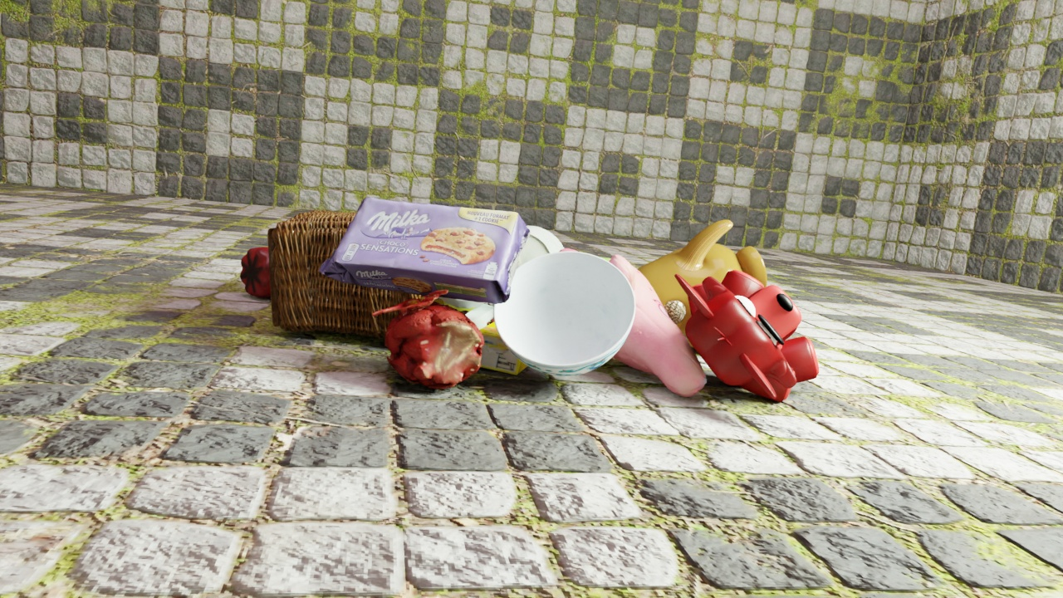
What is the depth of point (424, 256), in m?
0.765
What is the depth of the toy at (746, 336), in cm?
82.0
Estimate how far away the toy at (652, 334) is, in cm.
87.0
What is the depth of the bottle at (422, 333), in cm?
75.5
